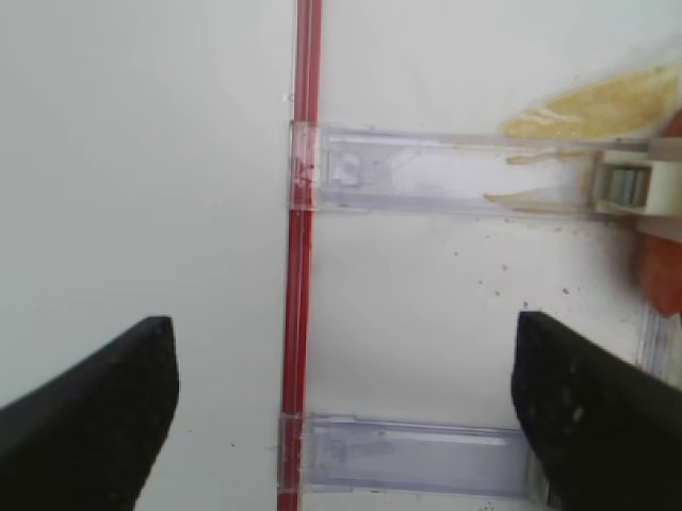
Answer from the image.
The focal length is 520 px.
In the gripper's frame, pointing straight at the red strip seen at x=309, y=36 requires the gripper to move up.
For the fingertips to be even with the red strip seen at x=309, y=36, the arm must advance 13.8 cm.
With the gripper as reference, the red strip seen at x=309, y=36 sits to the left.
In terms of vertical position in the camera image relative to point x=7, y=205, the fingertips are further down.
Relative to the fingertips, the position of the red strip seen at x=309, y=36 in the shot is higher.
